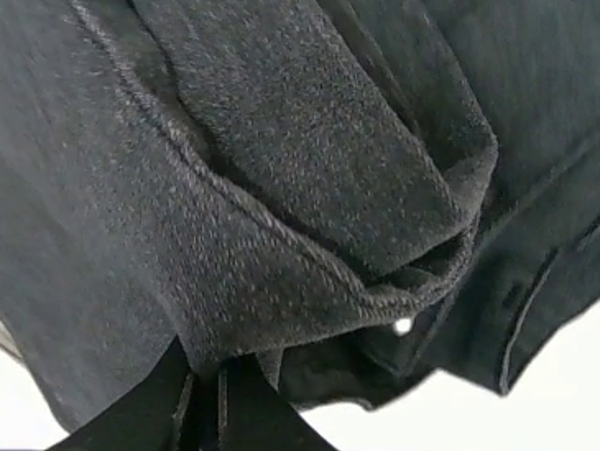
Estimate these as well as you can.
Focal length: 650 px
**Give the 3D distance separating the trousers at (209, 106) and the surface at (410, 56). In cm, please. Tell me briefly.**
That's roughly 6.0 cm.

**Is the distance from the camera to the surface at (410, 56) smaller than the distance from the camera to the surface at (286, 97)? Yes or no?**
no

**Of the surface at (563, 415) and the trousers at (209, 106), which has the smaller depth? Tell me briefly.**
The trousers at (209, 106) is the nearer one.

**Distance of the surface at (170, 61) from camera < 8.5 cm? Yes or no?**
no

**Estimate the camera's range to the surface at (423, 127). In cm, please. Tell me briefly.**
Somewhere near 17.4 cm.

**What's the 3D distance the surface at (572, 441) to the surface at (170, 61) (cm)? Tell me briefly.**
Best guess: 21.7 cm.

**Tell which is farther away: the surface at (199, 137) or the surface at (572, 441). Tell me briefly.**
My answer is the surface at (572, 441).

